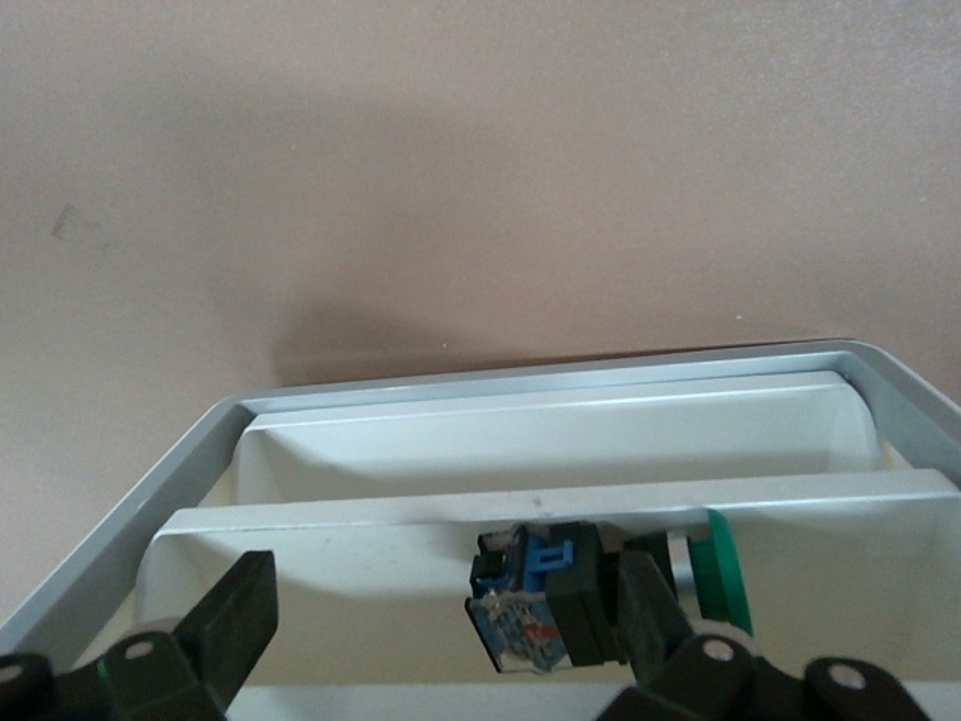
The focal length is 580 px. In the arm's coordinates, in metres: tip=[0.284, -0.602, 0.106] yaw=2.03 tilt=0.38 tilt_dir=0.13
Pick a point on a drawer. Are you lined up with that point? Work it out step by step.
Drawer: at (541, 503)
Spot straight below the gripper: (461, 532)
Error right in the image: about 0.025 m
Error up in the image: about 0.011 m
Image right, in the arm's axes = (cos(yaw), sin(yaw)) = (cos(2.03), sin(2.03)) = (-0.443, 0.896)
Image up, in the arm's axes = (-sin(yaw), cos(yaw)) = (-0.896, -0.443)
Move = error right * image right + error up * image up = 0.025 * (-0.443, 0.896) + 0.011 * (-0.896, -0.443) = (-0.021, 0.018) m
Target = tip + move = (0.284, -0.602) + (-0.021, 0.018) = (0.263, -0.584) m
Distance to move = sqrt((-0.021)^2 + 0.018^2) = 0.028 m
Lined up (within 0.02 m)? 0.028 >= 0.02, so no
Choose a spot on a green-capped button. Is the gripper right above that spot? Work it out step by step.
Green-capped button: at (721, 570)
Spot straight below the gripper: (461, 532)
Error right in the image: about 0.073 m
Error up in the image: about 0.010 m (as if seen from straight overhead; perspective puts the point's pixel below the landing spot)
Image right, in the arm's axes = (cos(yaw), sin(yaw)) = (cos(2.03), sin(2.03)) = (-0.443, 0.896)
Image up, in the arm's axes = (-sin(yaw), cos(yaw)) = (-0.896, -0.443)
Move = error right * image right + error up * image up = 0.073 * (-0.443, 0.896) + 0.010 * (-0.896, -0.443) = (-0.041, 0.061) m
Target = tip + move = (0.284, -0.602) + (-0.041, 0.061) = (0.243, -0.541) m
Distance to move = sqrt((-0.041)^2 + 0.061^2) = 0.073 m
Lined up (within 0.02 m)? 0.073 >= 0.02, so no
